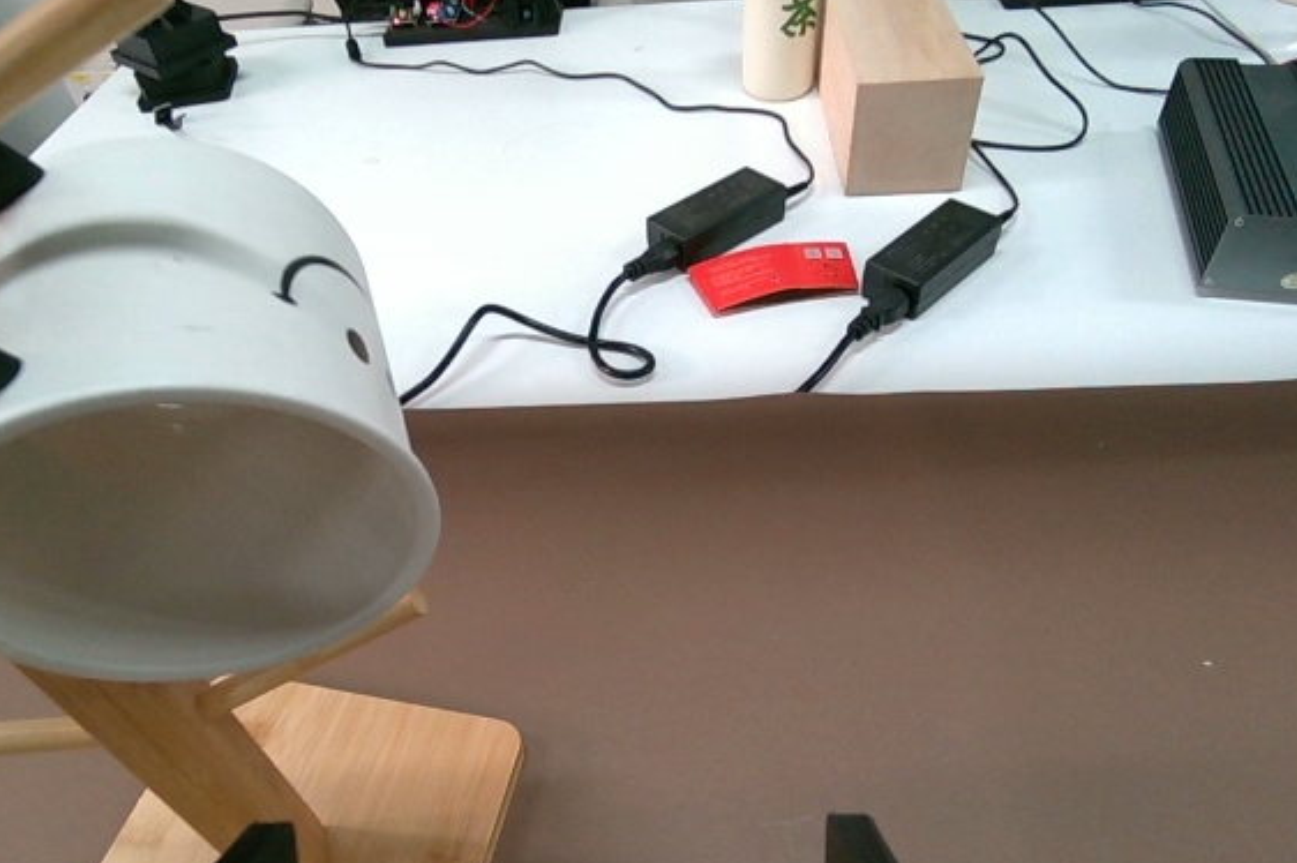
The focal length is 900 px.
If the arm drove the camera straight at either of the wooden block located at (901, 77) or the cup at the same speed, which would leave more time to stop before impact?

The wooden block

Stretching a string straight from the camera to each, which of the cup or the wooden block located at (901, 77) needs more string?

The wooden block

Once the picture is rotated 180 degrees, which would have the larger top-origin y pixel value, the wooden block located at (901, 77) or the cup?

The wooden block

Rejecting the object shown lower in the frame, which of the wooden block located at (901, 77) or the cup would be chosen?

The wooden block

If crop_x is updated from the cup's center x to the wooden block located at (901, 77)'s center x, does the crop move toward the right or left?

Right

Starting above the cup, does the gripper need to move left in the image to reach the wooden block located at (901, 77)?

No

